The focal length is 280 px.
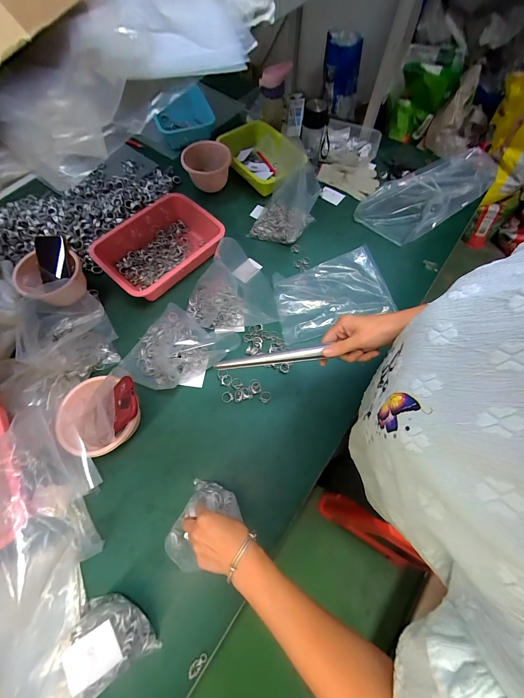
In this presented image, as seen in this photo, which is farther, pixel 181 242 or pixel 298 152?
pixel 298 152

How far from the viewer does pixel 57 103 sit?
0.884ft

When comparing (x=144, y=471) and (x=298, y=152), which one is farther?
(x=298, y=152)

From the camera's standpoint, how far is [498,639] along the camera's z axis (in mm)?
172

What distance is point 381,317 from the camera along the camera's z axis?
0.374 meters

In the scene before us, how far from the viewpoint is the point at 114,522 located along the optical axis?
1.746 feet

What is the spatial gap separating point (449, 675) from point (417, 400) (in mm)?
168

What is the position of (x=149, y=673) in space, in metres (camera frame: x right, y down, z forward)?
(-0.179, 0.519, 0.440)

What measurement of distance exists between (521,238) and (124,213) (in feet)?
7.123

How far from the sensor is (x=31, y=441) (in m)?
0.507

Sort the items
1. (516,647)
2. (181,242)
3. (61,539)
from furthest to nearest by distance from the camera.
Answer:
(181,242) > (61,539) > (516,647)

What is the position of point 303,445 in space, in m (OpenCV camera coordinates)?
(0.089, 0.210, 0.599)

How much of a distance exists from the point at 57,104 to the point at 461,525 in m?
0.495

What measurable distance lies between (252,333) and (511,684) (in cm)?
60.6

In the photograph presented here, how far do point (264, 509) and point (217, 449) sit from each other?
15.2 cm

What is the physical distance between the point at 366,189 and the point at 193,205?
571mm

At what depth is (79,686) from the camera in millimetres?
381

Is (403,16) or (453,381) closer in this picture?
(453,381)

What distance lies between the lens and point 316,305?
0.716 meters

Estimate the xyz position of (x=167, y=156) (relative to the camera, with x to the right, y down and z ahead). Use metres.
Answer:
(-0.345, -0.706, 1.008)

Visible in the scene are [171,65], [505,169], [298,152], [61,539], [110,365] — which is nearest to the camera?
[171,65]

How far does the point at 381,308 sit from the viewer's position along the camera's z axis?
69.9 centimetres

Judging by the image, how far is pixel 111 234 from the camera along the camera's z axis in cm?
75.4
